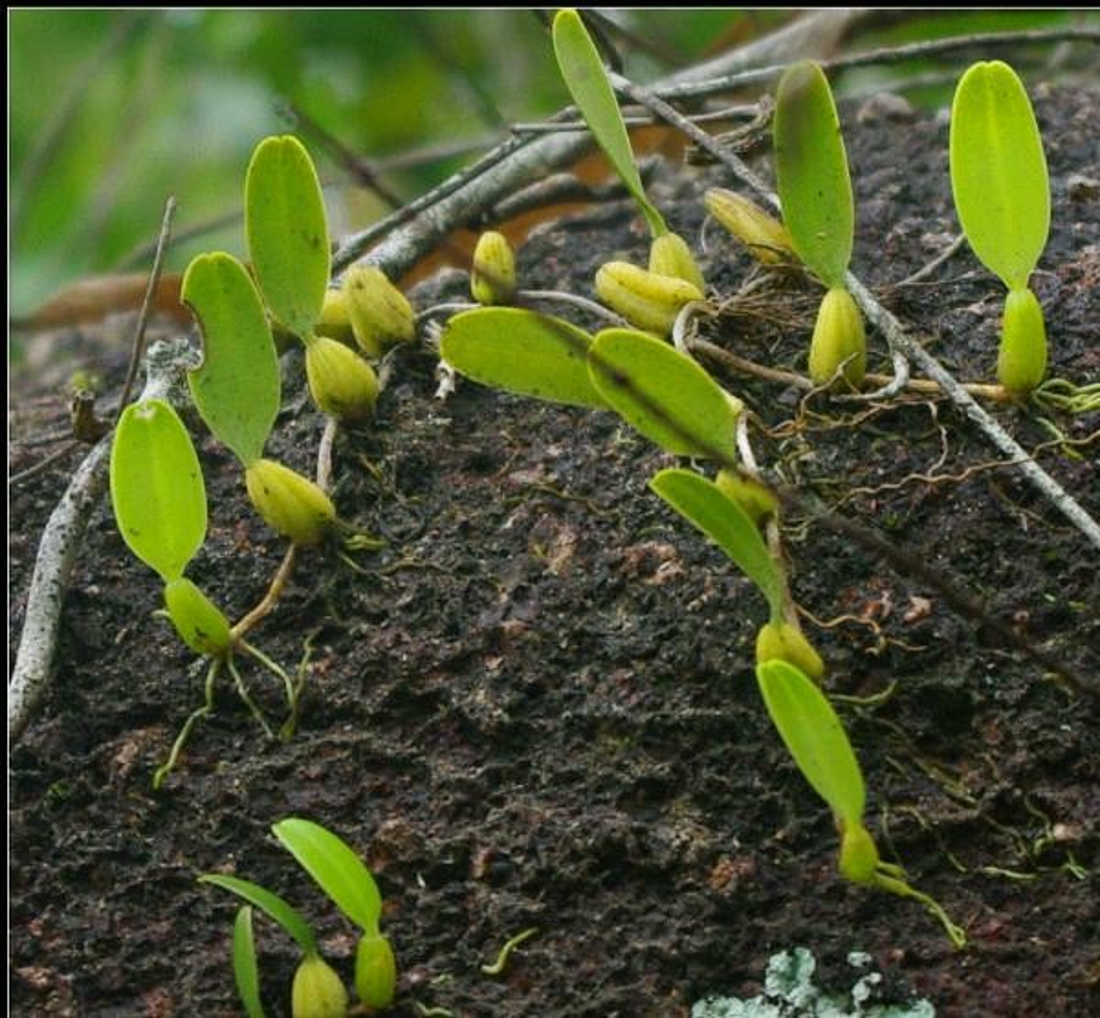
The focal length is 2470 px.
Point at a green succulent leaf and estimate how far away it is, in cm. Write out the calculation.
Pixel: (1000, 171)
Edge pixels: (985, 63), (1016, 288)
Apparent size = √((1016 − 985)² + (288 − 63)²) = 227 px
Actual size ≈ 3.6 cm
Depth = focal length × actual size / apparent size = 2470 × 3.6 / 227 = 39.2 cm
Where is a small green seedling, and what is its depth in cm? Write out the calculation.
Pixel: (173, 543)
Edge pixels: (136, 404), (268, 734)
Apparent size = √((268 − 136)² + (734 − 404)²) = 355 px
Actual size ≈ 5.6 cm
Depth = focal length × actual size / apparent size = 2470 × 5.6 / 355 = 39.0 cm
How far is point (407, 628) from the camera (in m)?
0.406
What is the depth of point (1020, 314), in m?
0.393
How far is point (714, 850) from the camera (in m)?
0.379
